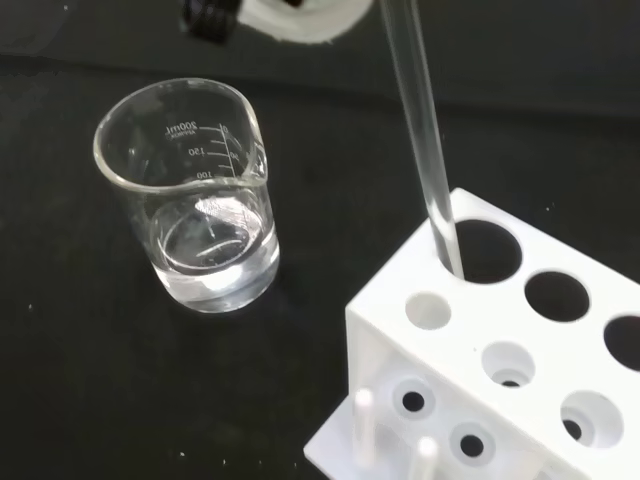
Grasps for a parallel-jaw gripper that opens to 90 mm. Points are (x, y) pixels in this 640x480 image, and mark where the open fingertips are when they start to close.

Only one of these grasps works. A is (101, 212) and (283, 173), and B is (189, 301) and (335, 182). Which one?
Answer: A

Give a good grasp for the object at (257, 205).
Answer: [[90, 207], [285, 150]]

